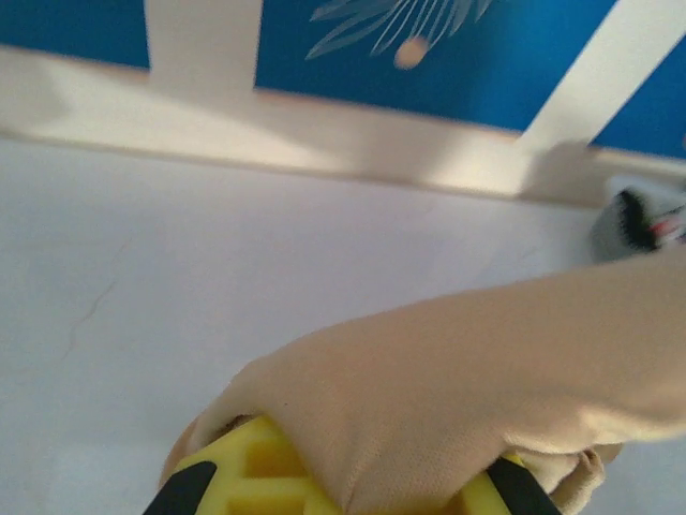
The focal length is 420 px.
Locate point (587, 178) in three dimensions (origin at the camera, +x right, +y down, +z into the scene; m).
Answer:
(0.440, -0.141, 0.752)

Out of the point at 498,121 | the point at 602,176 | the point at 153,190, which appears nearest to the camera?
the point at 153,190

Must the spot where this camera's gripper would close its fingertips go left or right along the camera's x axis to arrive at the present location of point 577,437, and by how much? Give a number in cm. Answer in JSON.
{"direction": "right", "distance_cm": 4.0}

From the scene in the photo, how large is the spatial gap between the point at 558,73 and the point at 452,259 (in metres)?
0.295

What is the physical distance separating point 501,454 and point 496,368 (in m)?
0.017

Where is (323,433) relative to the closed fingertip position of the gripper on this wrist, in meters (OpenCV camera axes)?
(-0.005, -0.005, -0.023)

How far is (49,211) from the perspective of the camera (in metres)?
0.509

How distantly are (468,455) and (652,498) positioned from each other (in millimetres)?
590

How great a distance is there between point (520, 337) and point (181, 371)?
1.373 ft

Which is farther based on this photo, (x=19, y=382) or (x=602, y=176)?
(x=602, y=176)

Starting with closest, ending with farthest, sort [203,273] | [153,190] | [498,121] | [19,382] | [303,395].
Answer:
[303,395]
[19,382]
[203,273]
[153,190]
[498,121]

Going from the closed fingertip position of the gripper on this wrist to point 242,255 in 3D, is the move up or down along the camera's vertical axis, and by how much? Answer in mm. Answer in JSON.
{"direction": "up", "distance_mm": 36}

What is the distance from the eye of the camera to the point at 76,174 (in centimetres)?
55.3

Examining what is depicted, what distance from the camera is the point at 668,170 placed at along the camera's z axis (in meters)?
0.756

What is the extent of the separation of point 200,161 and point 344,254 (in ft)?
0.845

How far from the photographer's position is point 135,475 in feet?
1.213

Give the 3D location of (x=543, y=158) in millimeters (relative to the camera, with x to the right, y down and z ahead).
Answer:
(335, -165, 701)

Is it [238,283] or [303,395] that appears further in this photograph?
[238,283]

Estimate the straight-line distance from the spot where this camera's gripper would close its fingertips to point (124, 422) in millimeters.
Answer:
384

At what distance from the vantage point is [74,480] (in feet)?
1.171

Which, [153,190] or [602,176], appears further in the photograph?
[602,176]

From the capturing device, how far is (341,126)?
611mm

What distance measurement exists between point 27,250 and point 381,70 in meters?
0.477

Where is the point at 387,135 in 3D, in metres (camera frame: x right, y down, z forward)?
(0.066, -0.182, 0.633)

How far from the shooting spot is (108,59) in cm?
50.0

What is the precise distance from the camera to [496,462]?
63mm

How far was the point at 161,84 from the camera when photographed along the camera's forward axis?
1.741 ft
